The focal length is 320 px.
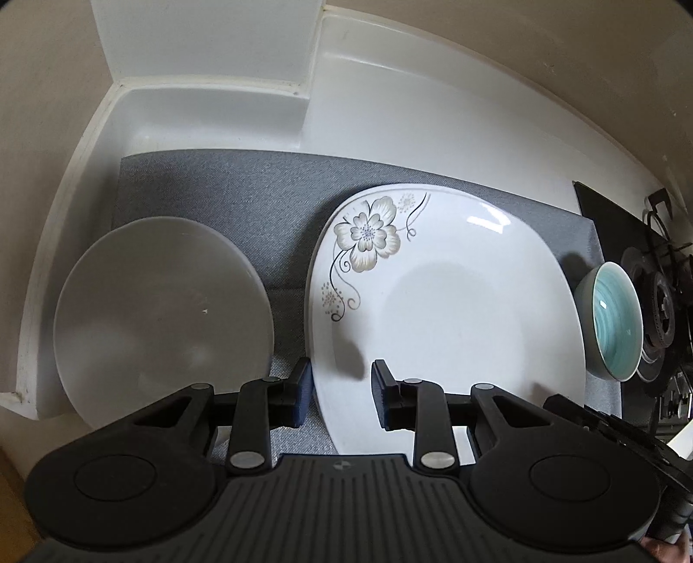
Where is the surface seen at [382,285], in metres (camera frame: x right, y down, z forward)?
(0.026, -0.005, 0.218)

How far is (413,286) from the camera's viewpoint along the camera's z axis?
22.7 centimetres

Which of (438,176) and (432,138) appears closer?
(438,176)

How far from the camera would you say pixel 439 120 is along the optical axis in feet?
1.073

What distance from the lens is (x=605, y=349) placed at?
276mm

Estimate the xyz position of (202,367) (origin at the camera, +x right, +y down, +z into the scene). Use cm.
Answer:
(-8.3, 4.4, 18.1)

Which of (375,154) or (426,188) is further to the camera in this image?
(375,154)

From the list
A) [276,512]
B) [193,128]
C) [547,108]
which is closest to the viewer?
[276,512]

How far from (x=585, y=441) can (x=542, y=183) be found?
399mm

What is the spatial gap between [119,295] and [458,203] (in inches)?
9.55

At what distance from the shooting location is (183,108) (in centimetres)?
22.5

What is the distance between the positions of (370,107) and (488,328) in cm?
24.8

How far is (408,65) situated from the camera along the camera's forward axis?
32.5 centimetres

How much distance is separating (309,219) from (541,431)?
0.702 ft

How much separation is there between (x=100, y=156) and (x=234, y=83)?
122 millimetres

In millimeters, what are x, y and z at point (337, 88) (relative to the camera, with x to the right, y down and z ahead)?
(-5, -216, 302)

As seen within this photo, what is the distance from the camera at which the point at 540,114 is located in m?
0.368

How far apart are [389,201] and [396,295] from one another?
6.5 cm

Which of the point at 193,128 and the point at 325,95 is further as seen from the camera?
the point at 325,95

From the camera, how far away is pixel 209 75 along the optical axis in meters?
0.209

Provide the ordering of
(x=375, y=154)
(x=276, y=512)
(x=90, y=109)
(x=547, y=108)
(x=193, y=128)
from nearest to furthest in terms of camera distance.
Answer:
(x=276, y=512), (x=90, y=109), (x=193, y=128), (x=375, y=154), (x=547, y=108)

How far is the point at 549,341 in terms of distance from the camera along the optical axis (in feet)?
0.768

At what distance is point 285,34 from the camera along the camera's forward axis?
18.2cm
